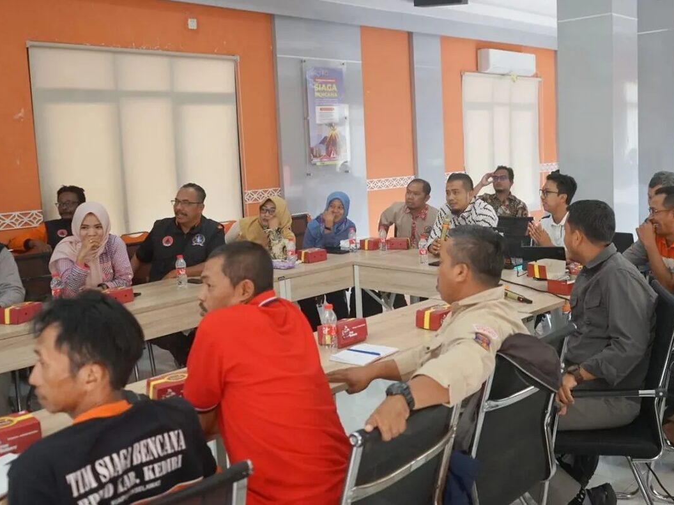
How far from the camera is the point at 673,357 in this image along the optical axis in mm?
2986

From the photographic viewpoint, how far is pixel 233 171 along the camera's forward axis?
7497 mm

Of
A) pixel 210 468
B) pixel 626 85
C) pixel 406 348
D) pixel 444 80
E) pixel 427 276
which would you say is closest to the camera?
pixel 210 468

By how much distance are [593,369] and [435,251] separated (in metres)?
2.26

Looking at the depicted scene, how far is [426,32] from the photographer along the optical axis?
9.33 meters

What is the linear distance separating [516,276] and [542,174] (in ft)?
27.7

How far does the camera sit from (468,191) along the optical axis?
4982mm

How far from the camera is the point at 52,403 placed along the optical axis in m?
1.50

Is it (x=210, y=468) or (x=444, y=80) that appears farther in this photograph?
(x=444, y=80)

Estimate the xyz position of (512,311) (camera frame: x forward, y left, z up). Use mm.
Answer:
(2039, -489, -164)

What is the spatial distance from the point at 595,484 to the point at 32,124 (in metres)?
4.97

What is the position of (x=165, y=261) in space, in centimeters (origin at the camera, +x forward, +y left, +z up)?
(465, 109, -6)

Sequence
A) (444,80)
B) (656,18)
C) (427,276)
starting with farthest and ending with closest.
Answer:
1. (444,80)
2. (656,18)
3. (427,276)

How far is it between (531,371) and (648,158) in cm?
609

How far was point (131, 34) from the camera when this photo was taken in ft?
21.4

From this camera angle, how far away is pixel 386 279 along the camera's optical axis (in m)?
4.75

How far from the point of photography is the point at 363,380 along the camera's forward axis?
2.22 meters

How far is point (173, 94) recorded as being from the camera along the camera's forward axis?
6920 millimetres

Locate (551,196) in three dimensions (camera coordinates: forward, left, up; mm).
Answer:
(4879, -1434, 371)

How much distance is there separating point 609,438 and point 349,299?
3.27 m

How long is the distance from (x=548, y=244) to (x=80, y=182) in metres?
3.95

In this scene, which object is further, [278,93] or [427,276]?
[278,93]
